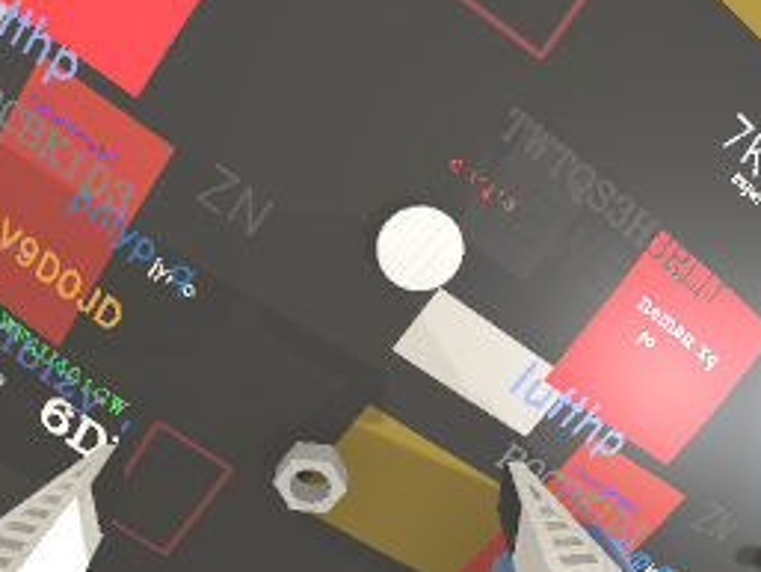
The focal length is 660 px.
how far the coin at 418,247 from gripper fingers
2.9 in

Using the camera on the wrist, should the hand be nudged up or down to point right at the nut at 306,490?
down

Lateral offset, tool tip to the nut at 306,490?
left by 0.1 in

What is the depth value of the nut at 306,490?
7.8 in

